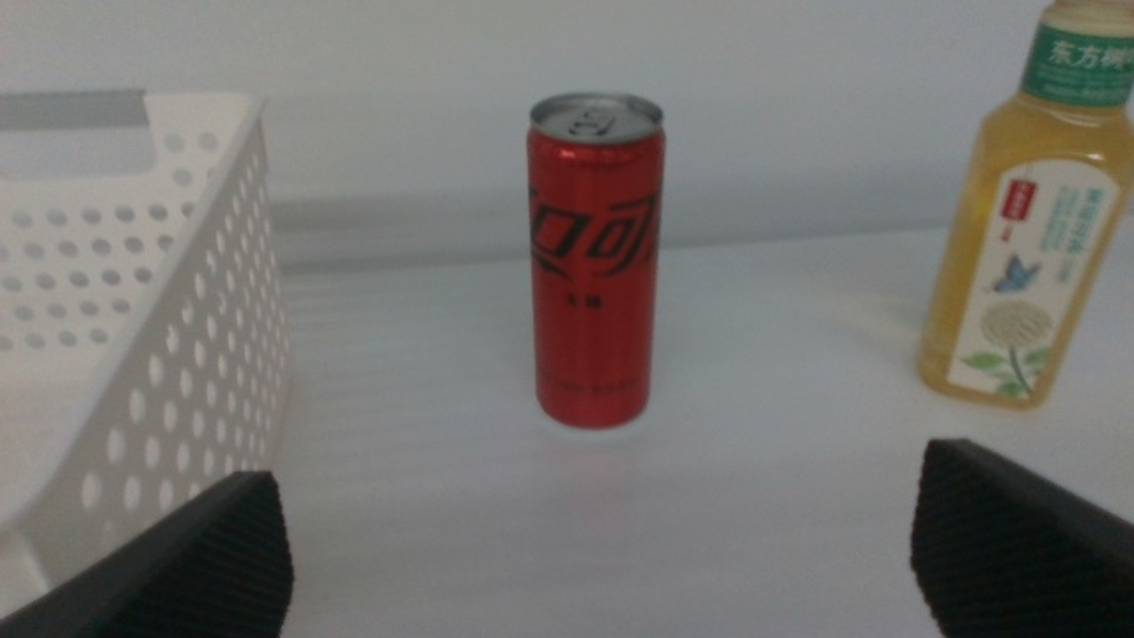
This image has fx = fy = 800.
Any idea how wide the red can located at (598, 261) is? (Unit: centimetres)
5.2 cm
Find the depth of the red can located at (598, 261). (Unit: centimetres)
32.2 cm
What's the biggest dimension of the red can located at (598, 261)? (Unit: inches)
5.8 in
